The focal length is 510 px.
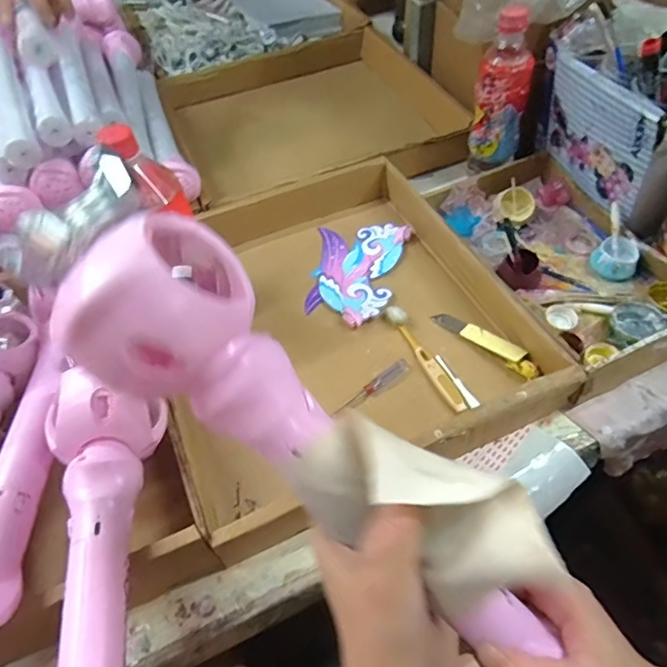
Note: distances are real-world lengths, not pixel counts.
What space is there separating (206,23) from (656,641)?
4.695 ft

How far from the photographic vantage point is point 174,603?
0.40 m

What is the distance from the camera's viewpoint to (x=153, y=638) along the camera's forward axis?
0.39 m

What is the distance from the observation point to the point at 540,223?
0.62 meters

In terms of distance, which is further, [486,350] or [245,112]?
[245,112]

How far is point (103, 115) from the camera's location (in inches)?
23.37

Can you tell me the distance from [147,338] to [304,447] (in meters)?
0.09

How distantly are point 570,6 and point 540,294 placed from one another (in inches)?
11.46

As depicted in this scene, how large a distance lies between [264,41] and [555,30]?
500mm

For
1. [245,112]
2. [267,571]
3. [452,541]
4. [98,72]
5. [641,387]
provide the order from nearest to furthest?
[452,541], [267,571], [641,387], [98,72], [245,112]

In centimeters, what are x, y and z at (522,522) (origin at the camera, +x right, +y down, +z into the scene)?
(9.0, 9.0, 24.2)

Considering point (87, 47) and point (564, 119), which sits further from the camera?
point (87, 47)

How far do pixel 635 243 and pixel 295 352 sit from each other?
1.292 ft

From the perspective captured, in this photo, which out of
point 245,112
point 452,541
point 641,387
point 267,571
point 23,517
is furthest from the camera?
point 245,112

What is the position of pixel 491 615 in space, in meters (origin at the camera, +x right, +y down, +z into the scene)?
(0.087, 0.156, 0.282)

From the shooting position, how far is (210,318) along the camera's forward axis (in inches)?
8.84

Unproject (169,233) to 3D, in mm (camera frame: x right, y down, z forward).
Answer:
(-75, -46, 233)

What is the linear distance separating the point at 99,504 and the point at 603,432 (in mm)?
423

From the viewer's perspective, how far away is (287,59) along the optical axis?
87.5 cm

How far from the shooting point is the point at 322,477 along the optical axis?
0.831 feet

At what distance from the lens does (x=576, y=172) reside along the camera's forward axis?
609 millimetres

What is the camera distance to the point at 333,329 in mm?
556

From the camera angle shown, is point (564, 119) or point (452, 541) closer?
point (452, 541)
